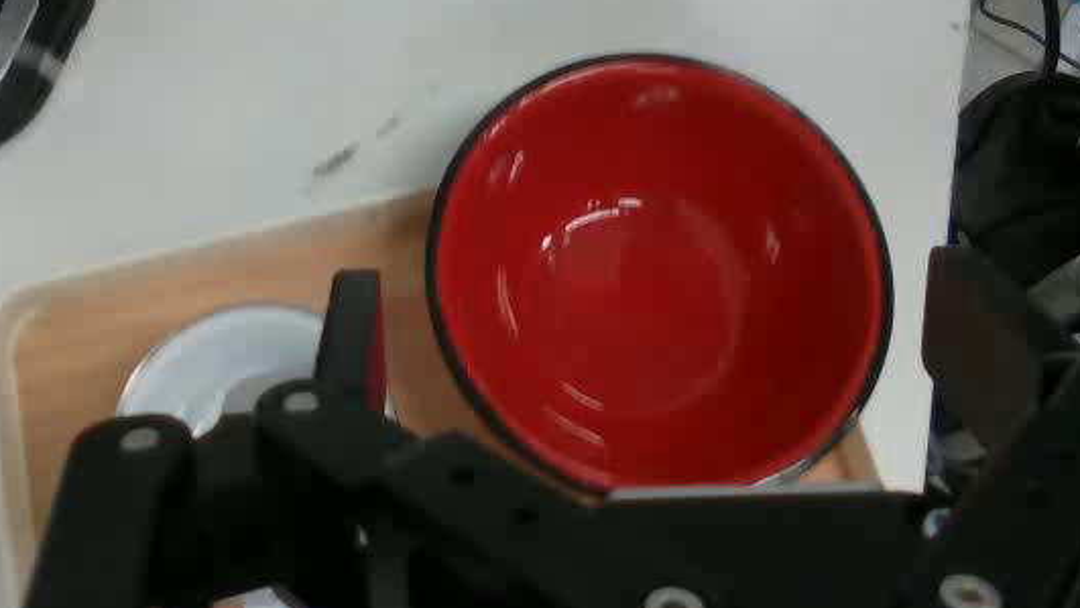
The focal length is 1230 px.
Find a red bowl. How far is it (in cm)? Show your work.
Location: (660, 281)
Edges: (427, 280), (886, 260)
Size in pixels = √((886 - 427)² + (280 - 260)²) = 459 px
True size ≈ 15.5 cm
Depth = focal length × true size / size in pixels = 1230 × 15.5 / 459 = 41.5 cm
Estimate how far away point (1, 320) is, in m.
0.458
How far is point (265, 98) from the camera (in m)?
0.499
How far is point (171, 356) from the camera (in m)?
0.427
